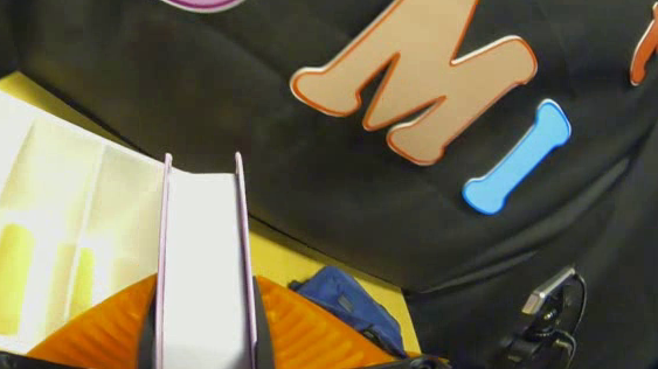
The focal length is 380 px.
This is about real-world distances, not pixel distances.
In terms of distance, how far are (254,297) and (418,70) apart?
18.15 inches

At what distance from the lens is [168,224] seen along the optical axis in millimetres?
127

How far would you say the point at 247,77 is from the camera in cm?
47.9

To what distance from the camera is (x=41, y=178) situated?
338 millimetres

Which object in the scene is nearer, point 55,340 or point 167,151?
point 55,340

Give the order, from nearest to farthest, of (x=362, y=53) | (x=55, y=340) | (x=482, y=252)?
(x=55, y=340) → (x=362, y=53) → (x=482, y=252)

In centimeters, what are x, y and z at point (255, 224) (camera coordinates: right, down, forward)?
(-14.3, 9.3, 74.0)

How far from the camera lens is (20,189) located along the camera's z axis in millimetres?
335

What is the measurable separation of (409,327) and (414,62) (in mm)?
898

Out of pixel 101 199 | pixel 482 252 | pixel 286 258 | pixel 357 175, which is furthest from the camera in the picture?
pixel 482 252

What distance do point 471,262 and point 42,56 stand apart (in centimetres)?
115.0

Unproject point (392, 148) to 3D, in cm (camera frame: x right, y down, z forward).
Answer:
(10.7, -6.3, 62.2)

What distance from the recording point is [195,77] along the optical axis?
1.557 feet

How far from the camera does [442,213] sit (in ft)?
2.662

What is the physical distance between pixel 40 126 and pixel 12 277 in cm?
21.9

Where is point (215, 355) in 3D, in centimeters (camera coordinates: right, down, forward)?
(-2.9, 6.1, 10.2)

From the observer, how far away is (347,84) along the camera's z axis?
0.494 meters

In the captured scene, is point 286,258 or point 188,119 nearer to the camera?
point 188,119

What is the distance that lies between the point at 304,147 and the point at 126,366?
0.522 m

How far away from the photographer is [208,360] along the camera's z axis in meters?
0.100

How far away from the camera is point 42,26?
390 mm

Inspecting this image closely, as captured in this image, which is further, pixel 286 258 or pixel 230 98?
pixel 286 258

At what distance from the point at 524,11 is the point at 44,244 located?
775mm
